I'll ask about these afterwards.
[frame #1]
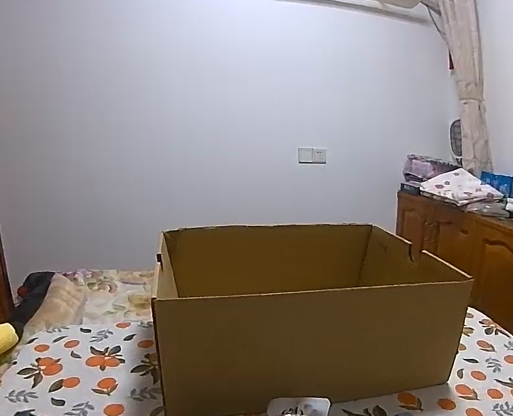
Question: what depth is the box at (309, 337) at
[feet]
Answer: 1.0 ft

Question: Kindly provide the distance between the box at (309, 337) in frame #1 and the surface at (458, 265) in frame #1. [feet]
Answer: 6.0 ft

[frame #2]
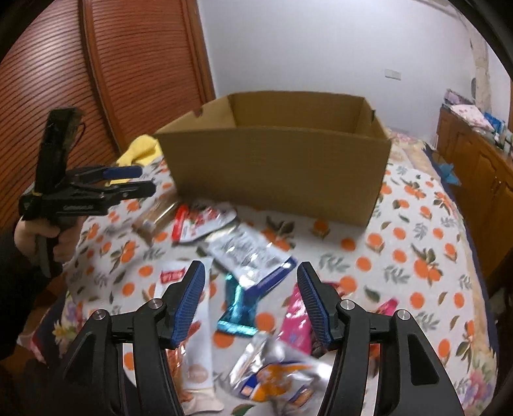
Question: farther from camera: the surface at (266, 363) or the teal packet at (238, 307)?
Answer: the teal packet at (238, 307)

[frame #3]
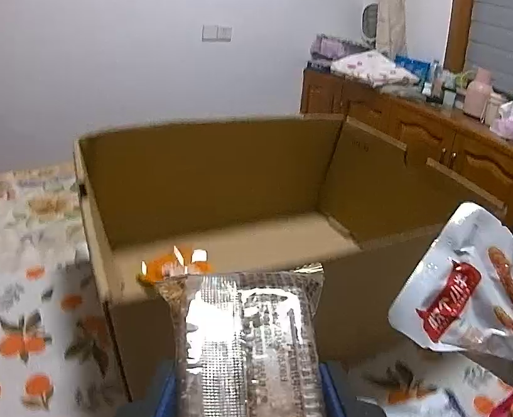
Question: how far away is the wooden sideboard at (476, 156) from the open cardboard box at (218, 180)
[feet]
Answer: 4.3 ft

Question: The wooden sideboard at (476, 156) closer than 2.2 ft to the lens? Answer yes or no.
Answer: no

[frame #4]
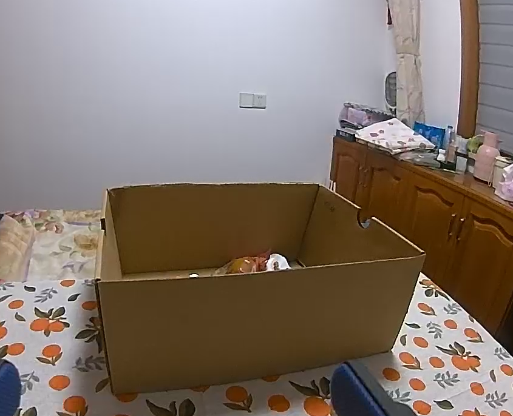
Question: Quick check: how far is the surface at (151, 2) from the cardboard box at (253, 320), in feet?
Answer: 6.7 ft

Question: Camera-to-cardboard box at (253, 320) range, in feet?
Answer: 1.0 ft

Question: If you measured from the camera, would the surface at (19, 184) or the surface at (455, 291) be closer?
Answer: the surface at (455, 291)

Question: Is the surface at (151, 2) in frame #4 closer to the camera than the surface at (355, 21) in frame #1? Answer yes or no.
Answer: yes

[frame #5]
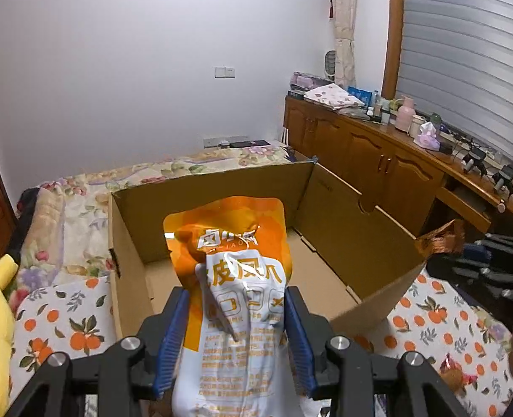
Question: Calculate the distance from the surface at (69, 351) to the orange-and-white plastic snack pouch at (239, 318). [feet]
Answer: 0.9 ft

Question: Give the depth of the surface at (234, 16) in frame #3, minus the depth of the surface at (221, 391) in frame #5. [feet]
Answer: 6.2 ft

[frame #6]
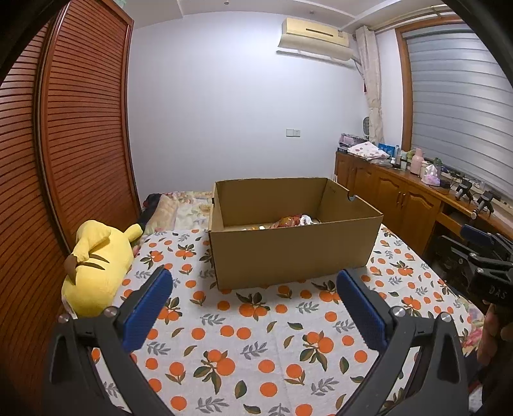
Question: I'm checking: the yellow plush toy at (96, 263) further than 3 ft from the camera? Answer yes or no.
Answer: no

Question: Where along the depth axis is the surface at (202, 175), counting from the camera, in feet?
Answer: 7.0 ft

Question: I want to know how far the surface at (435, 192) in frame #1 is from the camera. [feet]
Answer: 6.5 ft

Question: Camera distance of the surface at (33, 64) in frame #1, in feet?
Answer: 6.2 ft

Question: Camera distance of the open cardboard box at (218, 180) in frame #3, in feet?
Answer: 1.3 ft

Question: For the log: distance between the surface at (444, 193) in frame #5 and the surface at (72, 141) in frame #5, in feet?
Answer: 7.9 ft

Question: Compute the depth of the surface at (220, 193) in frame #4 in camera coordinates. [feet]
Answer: 1.6 ft

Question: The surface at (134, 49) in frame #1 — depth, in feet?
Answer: 6.6 ft

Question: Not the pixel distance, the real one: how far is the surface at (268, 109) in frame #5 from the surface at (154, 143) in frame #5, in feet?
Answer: 3.4 ft

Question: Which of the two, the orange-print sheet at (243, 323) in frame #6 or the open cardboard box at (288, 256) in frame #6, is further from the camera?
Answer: the open cardboard box

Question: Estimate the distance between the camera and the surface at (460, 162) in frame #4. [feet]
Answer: 5.8 ft

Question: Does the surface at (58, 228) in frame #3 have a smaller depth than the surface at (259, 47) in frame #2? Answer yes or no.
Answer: yes

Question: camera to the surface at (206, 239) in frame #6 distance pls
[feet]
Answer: 1.5 ft

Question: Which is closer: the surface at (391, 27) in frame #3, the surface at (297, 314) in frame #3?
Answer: the surface at (297, 314) in frame #3

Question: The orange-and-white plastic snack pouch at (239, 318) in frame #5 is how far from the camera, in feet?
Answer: 0.3 ft

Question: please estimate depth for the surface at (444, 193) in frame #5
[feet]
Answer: 3.6 ft

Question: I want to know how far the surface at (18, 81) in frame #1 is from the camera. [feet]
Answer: 6.2 ft

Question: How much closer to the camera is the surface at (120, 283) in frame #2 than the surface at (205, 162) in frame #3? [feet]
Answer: 0.6 ft

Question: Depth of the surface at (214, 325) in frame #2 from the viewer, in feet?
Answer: 0.5 ft

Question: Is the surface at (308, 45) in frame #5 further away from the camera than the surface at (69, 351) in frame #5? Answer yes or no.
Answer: yes

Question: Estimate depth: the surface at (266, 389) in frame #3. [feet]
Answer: 0.3 ft

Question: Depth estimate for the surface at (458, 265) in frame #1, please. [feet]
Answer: 6.1 ft

